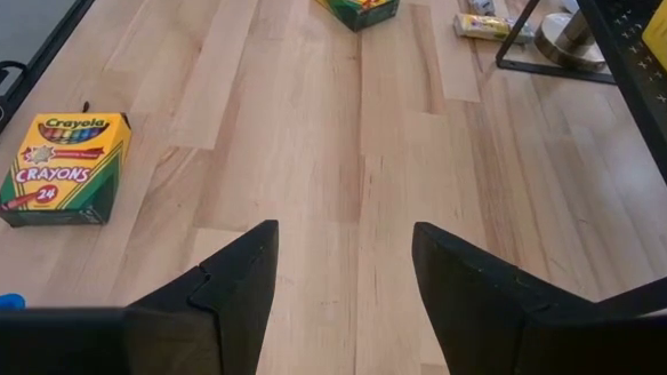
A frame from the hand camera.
What distance along the pointing axis separates the jaws from the yellow Crayola crayon box at pixel (58,191)? Use centimetres. Leave out the unit.
=> 16.2
Compute the lateral displacement of the yellow Crayola crayon box at pixel (58,191) from the center of the fingertips. Use centimetres. Leave out the unit. Use signs: + is left.
=> +21.0
